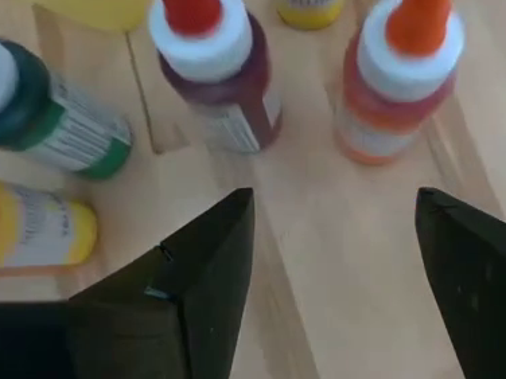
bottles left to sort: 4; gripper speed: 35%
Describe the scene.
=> Several small plastic bottles of colored liquid, possibly paint or glue, are on a light wooden surface. Two stand upright with white caps and red or orange tips, while a green one and a yellow one are at the left. The dark jaws of a gripper reach in from the bottom and right.
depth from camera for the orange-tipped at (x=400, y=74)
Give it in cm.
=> 11.4 centimetres.
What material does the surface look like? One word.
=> Wood
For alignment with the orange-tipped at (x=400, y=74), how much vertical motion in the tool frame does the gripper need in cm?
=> Up 3.1 centimetres.
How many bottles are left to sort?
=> 4 bottles
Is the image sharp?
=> No, it is rather soft and blurry, so the print on the labels can't be read.
